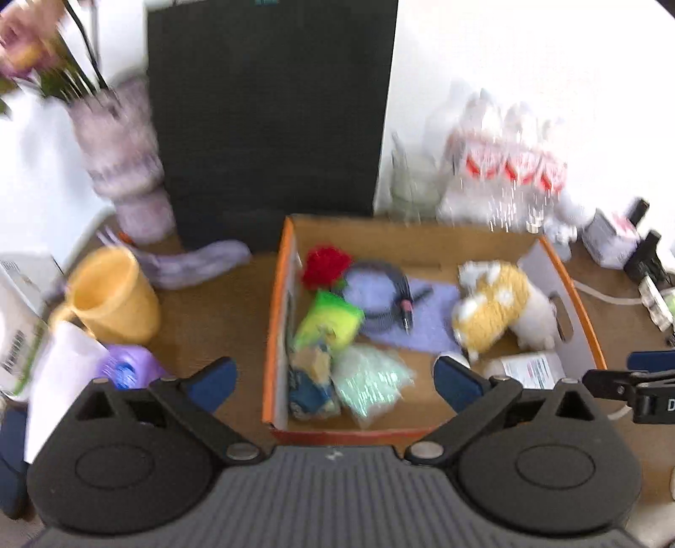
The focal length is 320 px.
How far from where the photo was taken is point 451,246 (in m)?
0.38

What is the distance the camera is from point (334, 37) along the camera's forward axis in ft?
0.72

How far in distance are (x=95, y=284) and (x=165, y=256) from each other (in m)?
0.12

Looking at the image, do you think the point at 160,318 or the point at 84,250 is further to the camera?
the point at 84,250

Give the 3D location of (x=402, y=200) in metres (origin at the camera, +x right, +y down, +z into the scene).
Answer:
(0.094, -0.115, 0.428)

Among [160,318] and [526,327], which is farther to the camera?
[160,318]

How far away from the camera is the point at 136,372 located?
0.725ft

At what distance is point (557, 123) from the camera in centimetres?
32.8

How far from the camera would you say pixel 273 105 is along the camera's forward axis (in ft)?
0.90

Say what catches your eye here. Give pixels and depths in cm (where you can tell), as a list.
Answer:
- yellow mug (112, 297)
- open cardboard box (276, 321): 26.4 cm
- blue snack packet (310, 390): 26.4 cm
- coiled dark cable (386, 295)
- purple cloth (426, 325): 34.5 cm
- green packet (331, 318): 30.9 cm

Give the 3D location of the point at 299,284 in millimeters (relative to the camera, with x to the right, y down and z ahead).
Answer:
(-42, 3, 363)

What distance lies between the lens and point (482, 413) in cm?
7.2

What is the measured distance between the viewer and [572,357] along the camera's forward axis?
0.28 m

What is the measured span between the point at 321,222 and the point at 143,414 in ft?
0.97

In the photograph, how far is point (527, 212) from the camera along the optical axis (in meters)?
0.42

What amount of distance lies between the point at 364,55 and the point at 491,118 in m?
0.21

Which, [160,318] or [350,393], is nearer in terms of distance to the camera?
[350,393]

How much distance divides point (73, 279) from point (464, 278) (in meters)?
0.48
